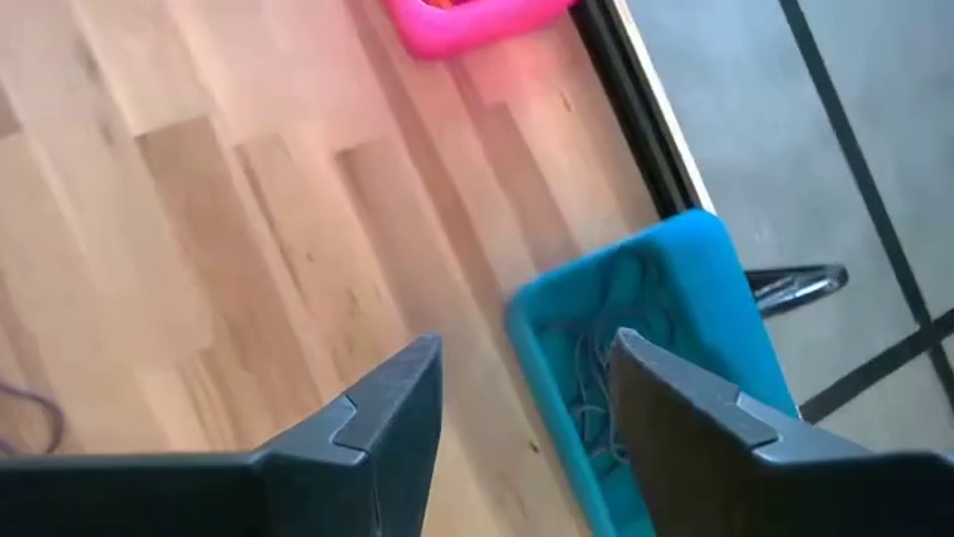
Input: Relative to my fingertips, how far to the side is the pink basket at x=441, y=30 (centimetres)? Number only. Use signs: + is right.
Output: -3.4
Input: Horizontal alignment with the blue basket at x=661, y=284 requires moving which way, left or right?
Output: right
Input: How far forward of the tool tip is the blue basket at x=661, y=284, along the tool axis (centimetres)? Number only.
Output: 20.0
